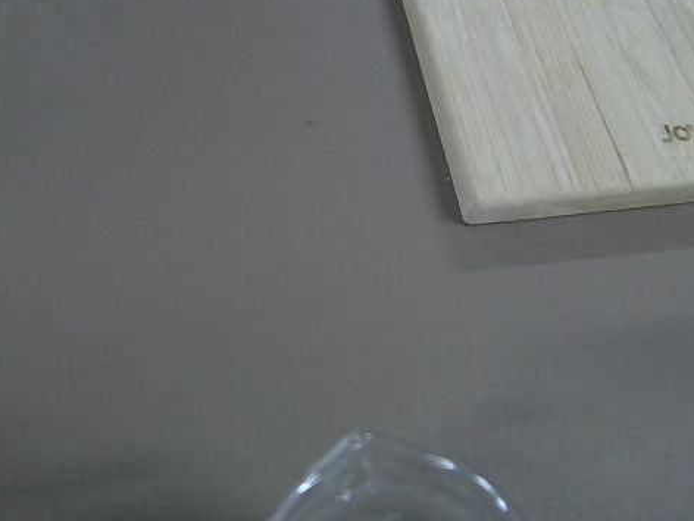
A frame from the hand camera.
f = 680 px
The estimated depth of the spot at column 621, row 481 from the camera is 9.3 inches.
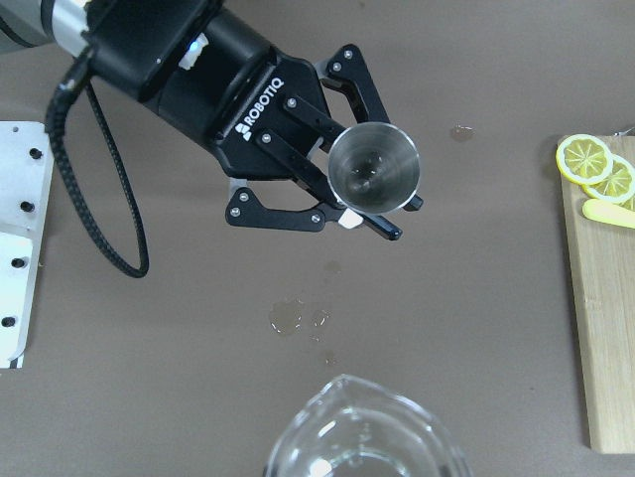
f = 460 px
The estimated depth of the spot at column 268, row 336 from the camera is 18.8 inches.
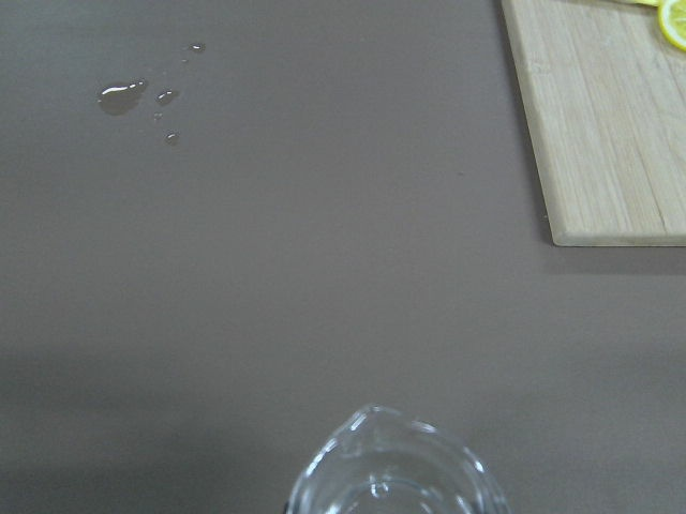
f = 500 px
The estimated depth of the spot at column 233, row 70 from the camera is 15.4 inches.
